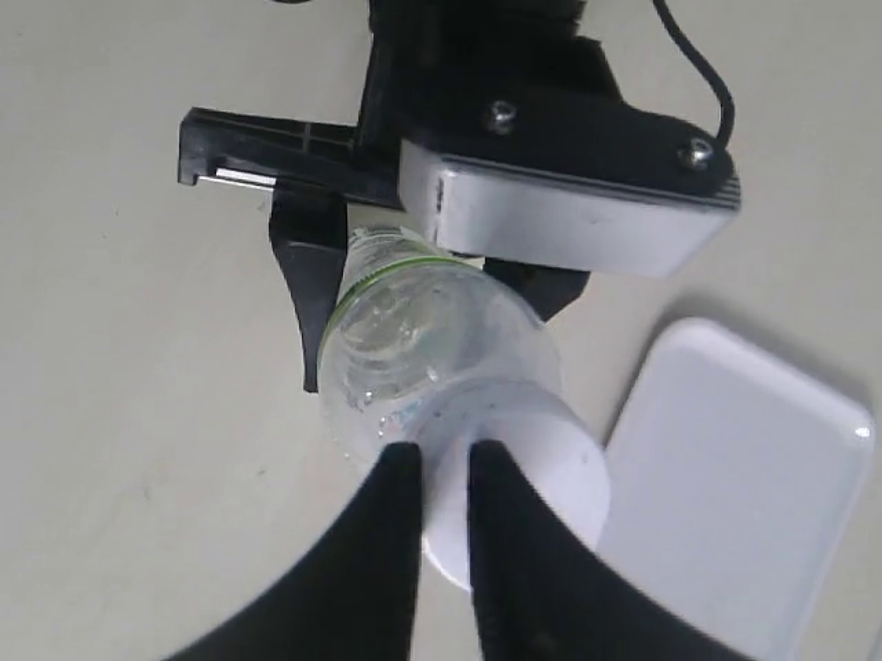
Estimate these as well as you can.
Measured along the approach axis, the fingertips are short of the bottle seen at 436,358 by 4.2 cm.
Taken left-right from the claw, the white tray seen at 739,457 is located 19.2 cm to the right.
Pointing the fingers straight at the bottle seen at 436,358 calls for a shift of 0.2 cm to the left and 0.7 cm up.
In the gripper's forward direction, the gap from the tips to the white tray seen at 739,457 measures 27.0 cm.
